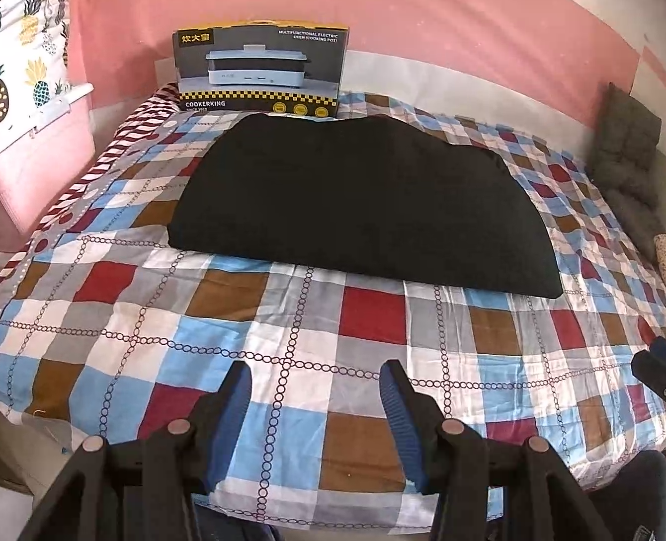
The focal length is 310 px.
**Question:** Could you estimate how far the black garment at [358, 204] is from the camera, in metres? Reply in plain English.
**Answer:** The z-distance from the camera to the black garment at [358, 204] is 0.361m.

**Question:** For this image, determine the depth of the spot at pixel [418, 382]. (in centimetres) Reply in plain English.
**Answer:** The distance from the camera to the spot at pixel [418, 382] is 26.8cm.

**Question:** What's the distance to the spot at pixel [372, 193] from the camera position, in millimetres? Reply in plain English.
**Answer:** In camera coordinates, the spot at pixel [372, 193] has a depth of 372mm.

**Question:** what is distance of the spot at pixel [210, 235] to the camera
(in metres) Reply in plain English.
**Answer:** The spot at pixel [210, 235] has a depth from the camera of 0.325m.

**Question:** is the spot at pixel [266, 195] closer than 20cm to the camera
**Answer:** no

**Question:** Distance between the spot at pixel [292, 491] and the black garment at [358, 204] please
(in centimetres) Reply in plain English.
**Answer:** The direct distance between the spot at pixel [292, 491] and the black garment at [358, 204] works out to 30.8cm.

